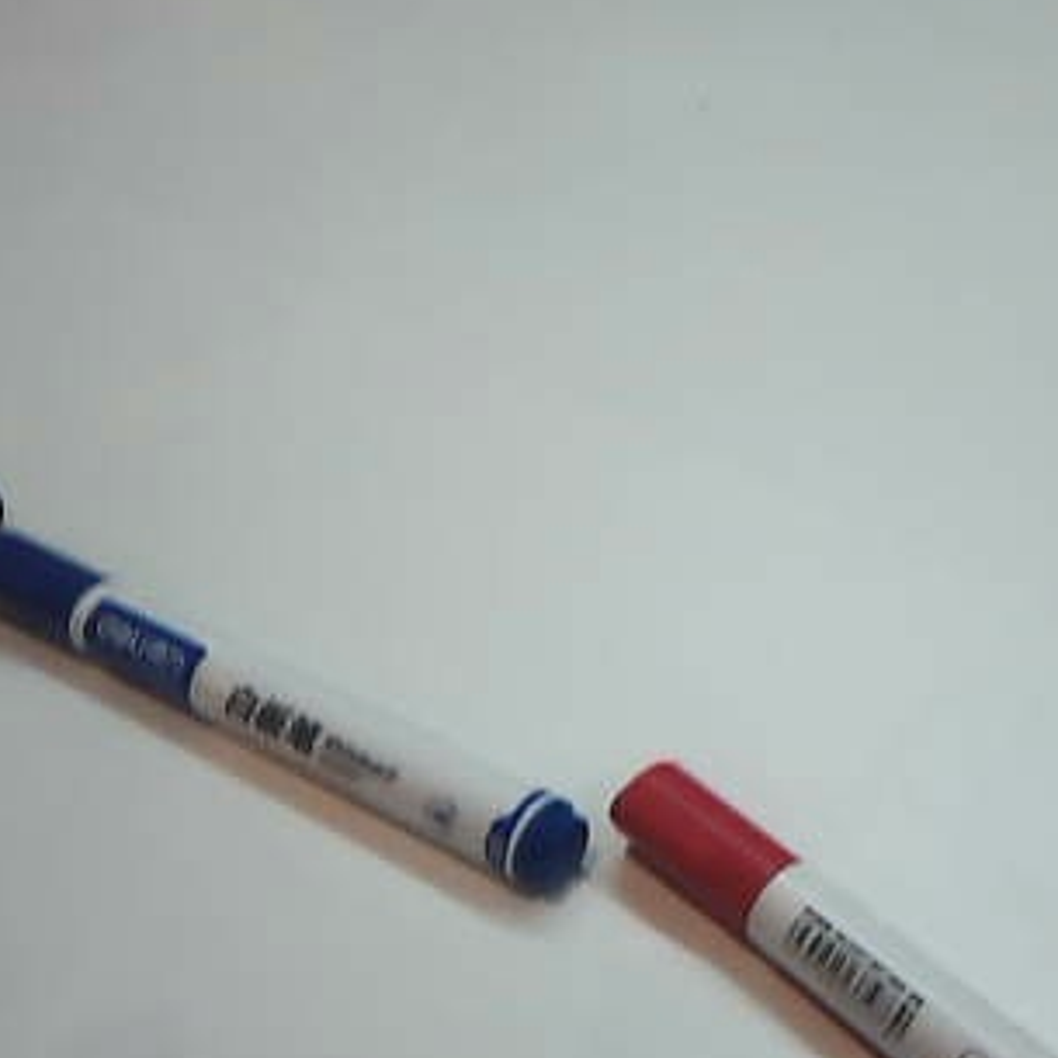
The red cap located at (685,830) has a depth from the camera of 0.256 m.
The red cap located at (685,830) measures 0.015 m across.
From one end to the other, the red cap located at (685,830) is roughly 0.029 m.
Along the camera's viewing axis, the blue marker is 0.274 m out.
